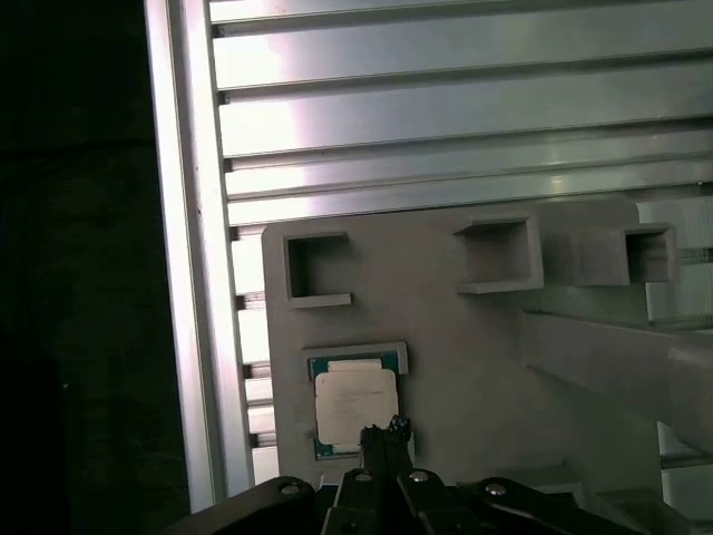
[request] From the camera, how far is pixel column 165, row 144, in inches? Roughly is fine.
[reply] 10 in.
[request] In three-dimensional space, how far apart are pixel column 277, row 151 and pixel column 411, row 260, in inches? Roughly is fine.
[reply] 4 in.
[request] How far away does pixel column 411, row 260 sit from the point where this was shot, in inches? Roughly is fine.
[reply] 10 in.
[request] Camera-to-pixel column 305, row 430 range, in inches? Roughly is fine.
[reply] 10 in.
